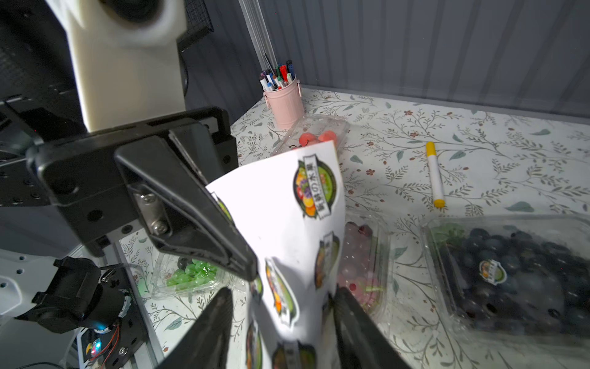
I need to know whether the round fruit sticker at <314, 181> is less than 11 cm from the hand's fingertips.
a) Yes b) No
a)
